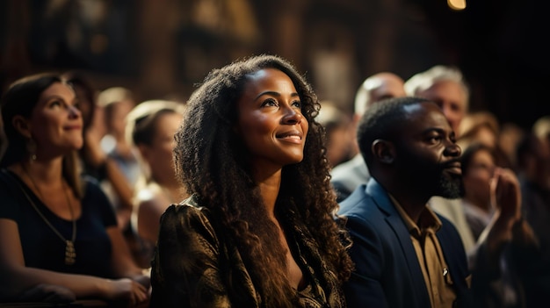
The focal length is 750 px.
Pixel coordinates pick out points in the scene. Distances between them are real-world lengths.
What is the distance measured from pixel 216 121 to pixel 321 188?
0.56 metres

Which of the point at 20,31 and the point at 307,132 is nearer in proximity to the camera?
the point at 307,132

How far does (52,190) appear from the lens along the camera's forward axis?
3.63 metres

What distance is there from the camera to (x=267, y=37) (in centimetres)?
1300

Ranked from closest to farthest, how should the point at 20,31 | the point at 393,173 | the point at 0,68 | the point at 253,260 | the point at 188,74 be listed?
the point at 253,260 < the point at 393,173 < the point at 0,68 < the point at 20,31 < the point at 188,74

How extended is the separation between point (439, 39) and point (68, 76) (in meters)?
6.28

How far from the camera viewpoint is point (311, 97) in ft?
9.96

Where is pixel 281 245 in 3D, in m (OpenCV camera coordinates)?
(0.02, 0.34, 2.77)

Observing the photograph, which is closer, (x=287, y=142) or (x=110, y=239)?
(x=287, y=142)

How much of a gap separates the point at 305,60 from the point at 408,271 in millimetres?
10978

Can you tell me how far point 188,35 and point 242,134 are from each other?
8924 mm

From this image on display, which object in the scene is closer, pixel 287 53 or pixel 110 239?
pixel 110 239

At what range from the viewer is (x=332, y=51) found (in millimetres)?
14508

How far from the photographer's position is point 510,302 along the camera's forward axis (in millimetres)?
4594

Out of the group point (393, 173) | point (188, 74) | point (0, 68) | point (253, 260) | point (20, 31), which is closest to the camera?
point (253, 260)

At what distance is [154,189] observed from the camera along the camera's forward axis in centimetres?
430

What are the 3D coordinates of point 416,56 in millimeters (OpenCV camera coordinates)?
(2990, -2055, 15859)

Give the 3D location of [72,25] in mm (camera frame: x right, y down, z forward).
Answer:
(-2472, -1577, 9188)

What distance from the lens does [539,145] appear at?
750cm

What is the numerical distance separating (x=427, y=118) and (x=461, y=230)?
4.33 feet

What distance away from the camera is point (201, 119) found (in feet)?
9.11

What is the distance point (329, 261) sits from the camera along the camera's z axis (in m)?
2.94

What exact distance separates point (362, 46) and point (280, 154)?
42.5ft
